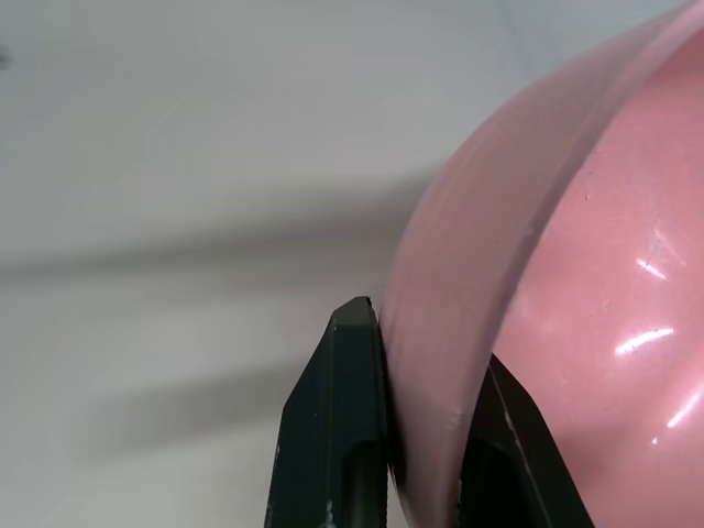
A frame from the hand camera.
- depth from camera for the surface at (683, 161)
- Roughly 0.123 m
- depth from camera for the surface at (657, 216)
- Roughly 0.130 m
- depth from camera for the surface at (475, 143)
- Roughly 0.077 m
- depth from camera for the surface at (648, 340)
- Roughly 0.151 m
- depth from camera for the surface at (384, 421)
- Roughly 0.061 m
